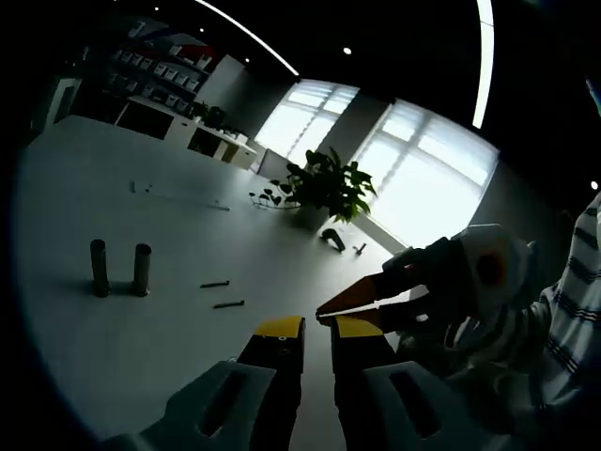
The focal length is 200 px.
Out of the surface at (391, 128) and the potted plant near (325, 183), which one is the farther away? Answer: surface at (391, 128)
